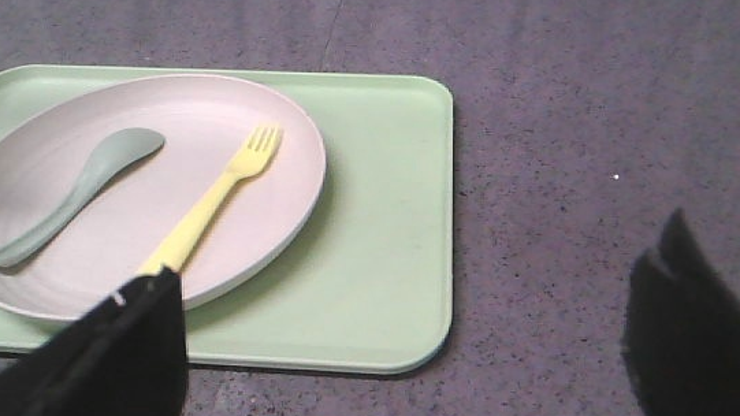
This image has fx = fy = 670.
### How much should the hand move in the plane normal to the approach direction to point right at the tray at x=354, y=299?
left: 22 mm, down: 149 mm

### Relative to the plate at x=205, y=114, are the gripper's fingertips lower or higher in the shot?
lower

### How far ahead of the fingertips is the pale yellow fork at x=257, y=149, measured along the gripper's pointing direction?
336 mm

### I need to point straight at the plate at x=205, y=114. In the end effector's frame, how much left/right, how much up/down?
left: 140 mm, down: 92 mm

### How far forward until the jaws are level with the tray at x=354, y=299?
224 mm

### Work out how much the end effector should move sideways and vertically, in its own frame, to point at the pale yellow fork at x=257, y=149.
left: 94 mm, down: 104 mm

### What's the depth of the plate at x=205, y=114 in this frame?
503 mm

